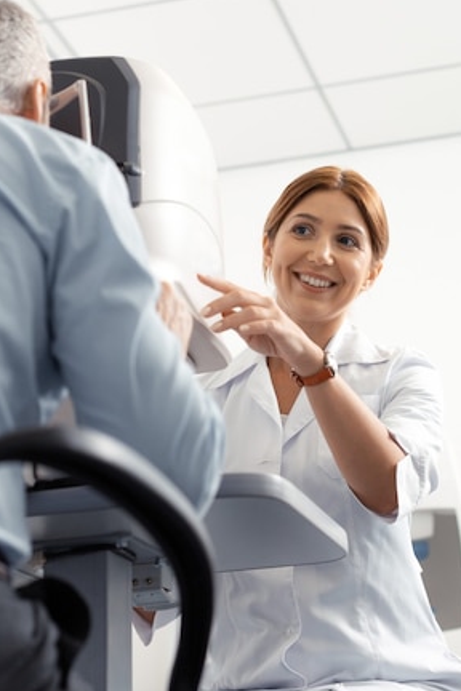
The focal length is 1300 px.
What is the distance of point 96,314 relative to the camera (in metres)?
1.11

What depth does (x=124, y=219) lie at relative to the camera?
46.0 inches

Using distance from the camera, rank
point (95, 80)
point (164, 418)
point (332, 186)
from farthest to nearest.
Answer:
point (332, 186)
point (95, 80)
point (164, 418)

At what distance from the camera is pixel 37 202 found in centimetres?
114

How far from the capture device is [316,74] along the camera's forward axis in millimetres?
4751

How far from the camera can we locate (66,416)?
5.26 ft

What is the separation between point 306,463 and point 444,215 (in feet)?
11.5

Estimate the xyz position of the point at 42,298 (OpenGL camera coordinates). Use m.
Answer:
(-0.16, 0.04, -1.13)

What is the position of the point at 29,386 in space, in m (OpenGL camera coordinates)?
(-0.17, -0.03, -1.10)

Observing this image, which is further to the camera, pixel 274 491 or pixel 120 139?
pixel 120 139

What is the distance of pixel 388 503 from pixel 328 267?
534 mm

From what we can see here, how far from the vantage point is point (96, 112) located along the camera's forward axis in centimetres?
188

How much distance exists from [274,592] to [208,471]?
32.0 inches

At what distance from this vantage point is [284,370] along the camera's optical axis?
218 cm

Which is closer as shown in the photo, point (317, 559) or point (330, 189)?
point (317, 559)

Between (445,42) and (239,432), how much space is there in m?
2.86

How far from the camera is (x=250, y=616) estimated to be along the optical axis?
1.92m

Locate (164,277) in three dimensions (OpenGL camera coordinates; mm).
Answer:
(-88, 90, -1723)

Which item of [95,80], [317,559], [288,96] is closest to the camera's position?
[317,559]

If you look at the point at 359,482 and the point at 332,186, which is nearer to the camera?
the point at 359,482

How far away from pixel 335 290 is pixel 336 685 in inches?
28.7

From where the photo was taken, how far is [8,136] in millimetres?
1176

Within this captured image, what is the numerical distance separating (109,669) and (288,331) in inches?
20.4
